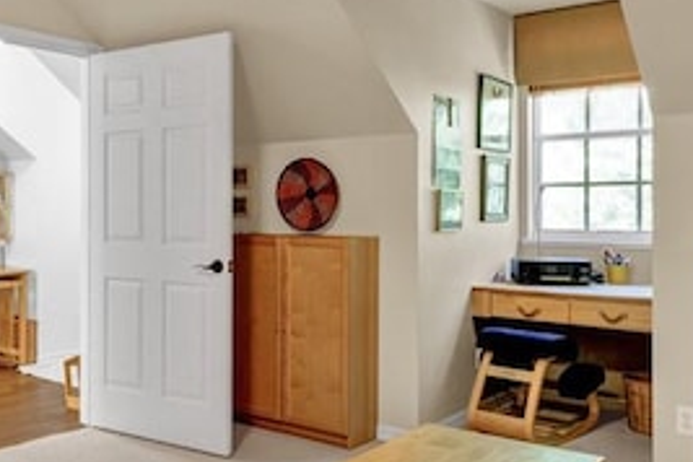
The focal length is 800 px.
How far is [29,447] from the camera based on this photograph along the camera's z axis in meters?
3.69

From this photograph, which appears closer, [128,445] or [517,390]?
[128,445]

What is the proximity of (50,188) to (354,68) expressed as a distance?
2.81m

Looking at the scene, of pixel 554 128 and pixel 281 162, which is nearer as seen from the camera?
pixel 281 162

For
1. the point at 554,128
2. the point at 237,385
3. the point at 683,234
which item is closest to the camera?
the point at 683,234

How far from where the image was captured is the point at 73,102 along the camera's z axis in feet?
18.3

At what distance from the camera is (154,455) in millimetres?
3697

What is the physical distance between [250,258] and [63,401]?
1482 mm

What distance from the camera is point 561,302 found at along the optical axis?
448cm

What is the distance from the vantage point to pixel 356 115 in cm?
410

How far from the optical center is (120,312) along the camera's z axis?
4.05 metres

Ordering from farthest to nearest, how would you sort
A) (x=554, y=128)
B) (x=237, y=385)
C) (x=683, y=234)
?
(x=554, y=128) > (x=237, y=385) > (x=683, y=234)

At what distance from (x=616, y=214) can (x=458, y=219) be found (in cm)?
120

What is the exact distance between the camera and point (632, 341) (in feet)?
16.5

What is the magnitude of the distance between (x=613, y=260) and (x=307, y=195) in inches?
75.4

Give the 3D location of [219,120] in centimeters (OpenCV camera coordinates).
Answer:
(-61, -52, 374)

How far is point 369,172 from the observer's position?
421 centimetres

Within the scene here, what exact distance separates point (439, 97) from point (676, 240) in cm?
136

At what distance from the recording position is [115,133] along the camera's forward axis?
159 inches

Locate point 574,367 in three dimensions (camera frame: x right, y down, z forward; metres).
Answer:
(1.09, 0.69, 4.31)

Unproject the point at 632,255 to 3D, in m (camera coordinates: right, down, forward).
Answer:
(1.59, 0.15, 5.08)

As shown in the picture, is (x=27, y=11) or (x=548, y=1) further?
(x=548, y=1)

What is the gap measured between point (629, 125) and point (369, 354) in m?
2.19
